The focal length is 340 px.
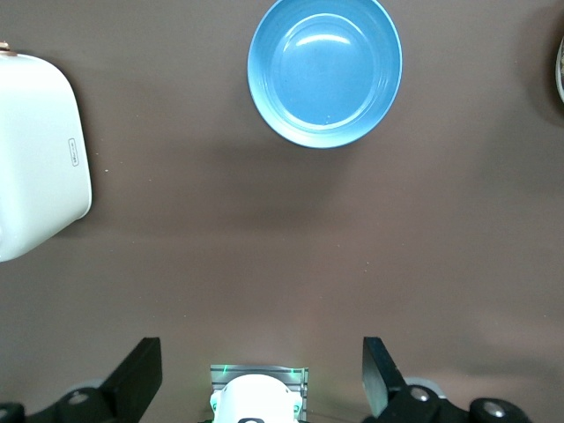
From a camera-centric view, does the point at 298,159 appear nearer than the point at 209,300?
Yes

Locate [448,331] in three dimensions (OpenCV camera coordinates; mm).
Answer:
(308, 219, 637)

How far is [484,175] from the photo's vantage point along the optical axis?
51.7cm

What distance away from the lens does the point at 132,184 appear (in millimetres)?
525

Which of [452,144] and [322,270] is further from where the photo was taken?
[322,270]

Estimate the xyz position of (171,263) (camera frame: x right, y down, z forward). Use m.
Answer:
(-0.194, 0.081, 0.581)

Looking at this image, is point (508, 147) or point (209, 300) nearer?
point (508, 147)

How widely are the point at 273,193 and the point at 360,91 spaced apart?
0.633 ft

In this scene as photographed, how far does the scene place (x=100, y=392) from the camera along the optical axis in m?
0.111

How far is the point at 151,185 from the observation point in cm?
52.5

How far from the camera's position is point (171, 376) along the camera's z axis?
2.261 feet

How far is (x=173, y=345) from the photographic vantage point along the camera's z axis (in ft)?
2.150

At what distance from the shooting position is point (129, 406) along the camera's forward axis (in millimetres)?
119

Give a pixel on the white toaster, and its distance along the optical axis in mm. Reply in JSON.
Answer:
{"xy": [35, 150], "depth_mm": 390}

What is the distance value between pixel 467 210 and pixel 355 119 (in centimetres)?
23.9

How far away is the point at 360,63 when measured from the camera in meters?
0.448

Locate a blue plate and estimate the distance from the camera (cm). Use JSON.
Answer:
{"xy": [325, 71], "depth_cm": 45.5}

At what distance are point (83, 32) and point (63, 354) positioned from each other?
0.588 m

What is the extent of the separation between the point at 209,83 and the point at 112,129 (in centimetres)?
15.9
